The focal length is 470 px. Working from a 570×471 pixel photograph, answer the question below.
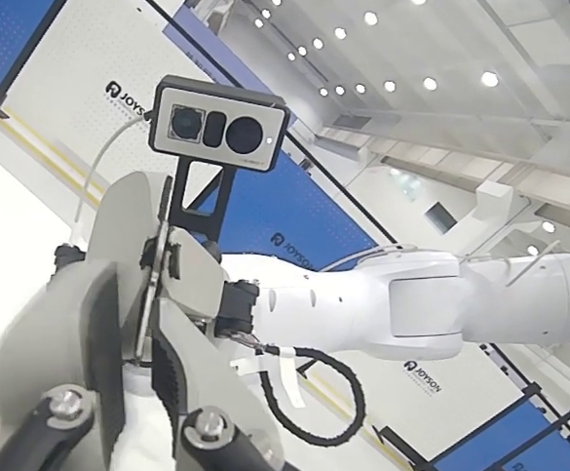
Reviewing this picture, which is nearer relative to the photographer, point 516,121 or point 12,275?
point 12,275

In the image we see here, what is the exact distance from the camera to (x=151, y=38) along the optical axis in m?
2.87

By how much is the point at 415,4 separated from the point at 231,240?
14.337 feet

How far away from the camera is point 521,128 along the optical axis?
671.2cm

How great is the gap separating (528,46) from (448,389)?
12.332 ft

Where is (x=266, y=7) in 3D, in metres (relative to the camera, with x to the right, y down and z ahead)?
(-0.301, -3.251, 7.337)

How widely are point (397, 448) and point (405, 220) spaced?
3380 mm

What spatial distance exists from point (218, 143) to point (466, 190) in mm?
6922

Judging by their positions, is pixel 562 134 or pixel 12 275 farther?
pixel 562 134

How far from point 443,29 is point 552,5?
1.32 m

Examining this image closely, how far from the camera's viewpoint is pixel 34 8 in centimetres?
266.8

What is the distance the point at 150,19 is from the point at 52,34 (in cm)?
60.1

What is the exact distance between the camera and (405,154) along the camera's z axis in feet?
24.17

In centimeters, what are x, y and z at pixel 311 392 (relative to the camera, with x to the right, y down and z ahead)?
(22.1, 120.8, 365.8)

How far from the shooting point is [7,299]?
0.40 metres

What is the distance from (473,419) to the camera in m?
4.20

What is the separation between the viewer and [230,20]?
23.974 feet

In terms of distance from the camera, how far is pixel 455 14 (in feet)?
19.85

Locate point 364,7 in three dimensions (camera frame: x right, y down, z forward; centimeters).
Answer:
(96.4, -289.7, 687.2)

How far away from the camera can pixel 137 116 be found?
285.5 centimetres
